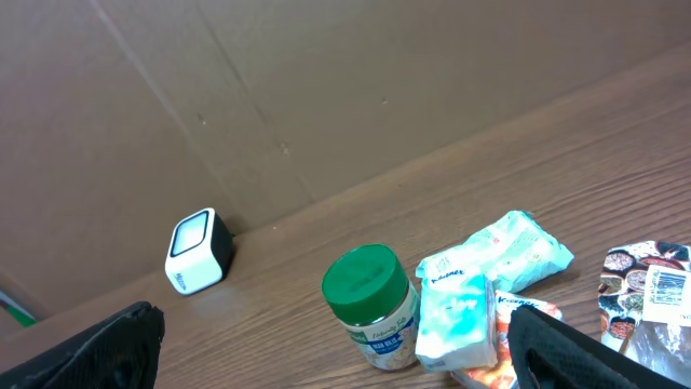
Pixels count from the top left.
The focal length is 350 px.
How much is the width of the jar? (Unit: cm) 6.2 cm
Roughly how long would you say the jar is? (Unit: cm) 10.0 cm
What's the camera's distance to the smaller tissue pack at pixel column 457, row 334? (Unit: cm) 22.9 cm
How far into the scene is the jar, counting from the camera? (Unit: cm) 25.5 cm
